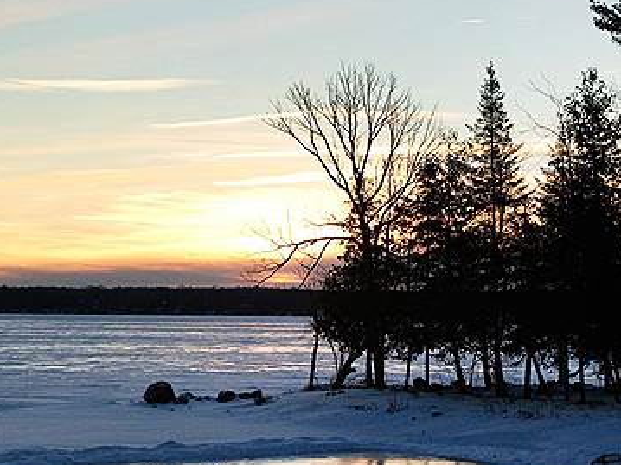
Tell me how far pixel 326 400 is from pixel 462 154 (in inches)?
595

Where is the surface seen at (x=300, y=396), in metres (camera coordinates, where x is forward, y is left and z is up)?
(55.41, 0.43, -6.89)

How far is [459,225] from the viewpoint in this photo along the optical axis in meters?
59.8

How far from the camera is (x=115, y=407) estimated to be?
58070 millimetres

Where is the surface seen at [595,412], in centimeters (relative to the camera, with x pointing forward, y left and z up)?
(4232, -913, -576)

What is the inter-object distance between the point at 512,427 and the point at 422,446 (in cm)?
305

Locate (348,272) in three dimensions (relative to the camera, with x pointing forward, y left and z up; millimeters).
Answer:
(59320, -1702, -1788)

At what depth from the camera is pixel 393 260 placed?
59.1m

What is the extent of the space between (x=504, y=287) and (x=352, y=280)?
6982 millimetres

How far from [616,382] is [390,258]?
1201 centimetres

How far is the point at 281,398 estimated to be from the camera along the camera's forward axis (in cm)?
5659

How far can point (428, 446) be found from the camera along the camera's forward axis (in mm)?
41074

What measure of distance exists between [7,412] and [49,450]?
1951 centimetres

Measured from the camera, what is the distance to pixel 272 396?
63.0m

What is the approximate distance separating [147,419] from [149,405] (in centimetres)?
771

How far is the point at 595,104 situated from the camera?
55.9m

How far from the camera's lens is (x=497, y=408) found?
47307 mm

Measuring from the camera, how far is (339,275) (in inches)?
2372
